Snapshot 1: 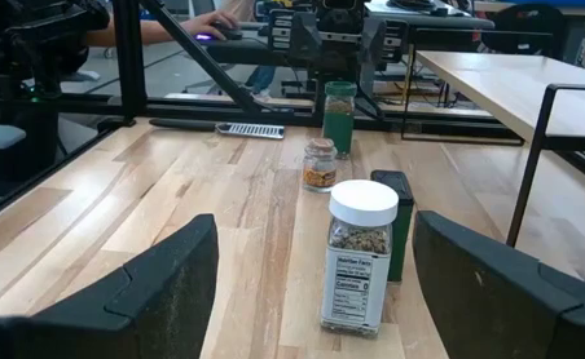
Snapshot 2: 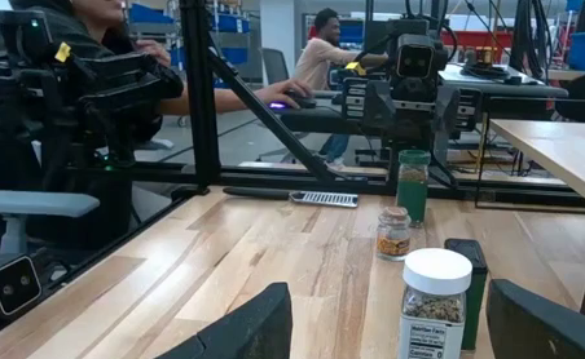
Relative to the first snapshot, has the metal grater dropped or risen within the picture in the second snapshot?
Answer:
dropped
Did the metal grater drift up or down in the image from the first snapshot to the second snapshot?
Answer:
down
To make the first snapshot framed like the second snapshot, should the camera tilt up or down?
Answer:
up
